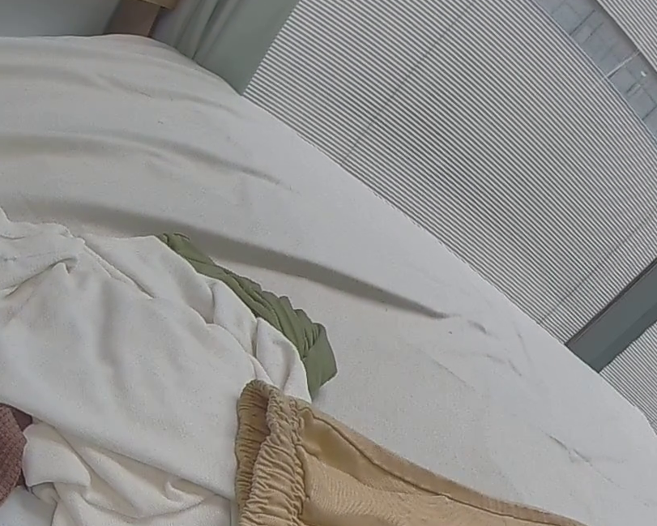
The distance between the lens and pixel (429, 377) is 43.6 cm.
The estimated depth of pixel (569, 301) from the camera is 126.9 cm.
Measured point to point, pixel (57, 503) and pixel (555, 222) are 134.5 cm apart.
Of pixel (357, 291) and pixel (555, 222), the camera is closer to pixel (357, 291).
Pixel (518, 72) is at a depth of 108.2 cm.
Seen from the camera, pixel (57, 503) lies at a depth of 12.9 cm.
